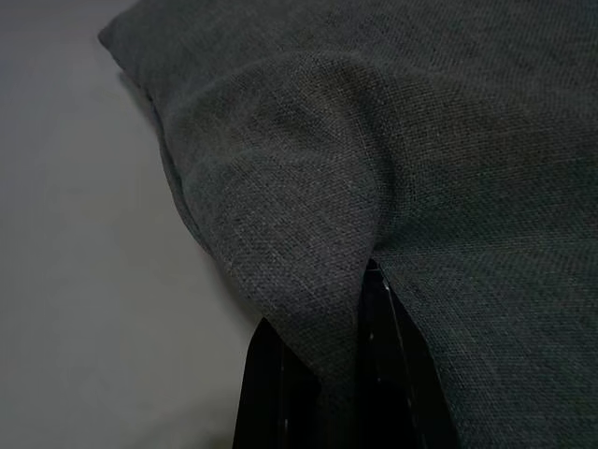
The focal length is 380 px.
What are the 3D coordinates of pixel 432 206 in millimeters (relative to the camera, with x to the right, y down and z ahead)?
(31, -4, 93)

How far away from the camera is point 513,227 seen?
3.71 inches

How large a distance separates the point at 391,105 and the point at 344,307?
0.176 feet

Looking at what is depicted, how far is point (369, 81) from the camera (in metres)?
0.10

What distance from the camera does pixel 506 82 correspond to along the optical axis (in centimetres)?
10.2

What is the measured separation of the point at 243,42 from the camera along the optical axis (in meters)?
0.14

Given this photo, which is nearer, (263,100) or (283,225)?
(283,225)

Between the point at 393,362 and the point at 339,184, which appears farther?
the point at 339,184

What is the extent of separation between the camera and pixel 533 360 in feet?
0.27

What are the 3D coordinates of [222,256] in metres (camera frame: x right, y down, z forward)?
(-0.017, 0.007, 0.079)

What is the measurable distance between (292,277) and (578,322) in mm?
67

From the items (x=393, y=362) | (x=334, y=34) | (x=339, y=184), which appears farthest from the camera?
(x=334, y=34)

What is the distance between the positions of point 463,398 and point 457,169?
51 mm

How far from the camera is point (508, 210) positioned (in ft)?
0.31

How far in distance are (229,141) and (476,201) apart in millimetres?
66

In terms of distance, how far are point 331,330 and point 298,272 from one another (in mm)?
12

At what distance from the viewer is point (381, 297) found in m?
0.07

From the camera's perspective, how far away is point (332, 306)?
70 mm

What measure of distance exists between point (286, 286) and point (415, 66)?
0.224ft

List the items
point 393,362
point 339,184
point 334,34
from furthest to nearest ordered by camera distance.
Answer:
point 334,34 > point 339,184 > point 393,362

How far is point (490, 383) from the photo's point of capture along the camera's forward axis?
80mm

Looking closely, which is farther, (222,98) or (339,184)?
(222,98)

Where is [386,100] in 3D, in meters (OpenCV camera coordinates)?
(0.021, -0.031, 0.096)
